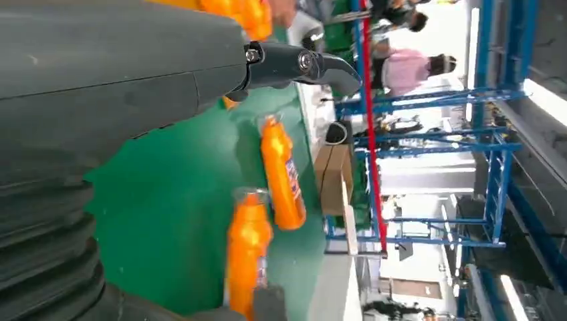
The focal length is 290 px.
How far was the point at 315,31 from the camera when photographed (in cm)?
102.8

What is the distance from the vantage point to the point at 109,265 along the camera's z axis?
0.309 metres

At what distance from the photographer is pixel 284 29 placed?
82.6 centimetres

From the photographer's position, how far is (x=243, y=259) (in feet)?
1.498
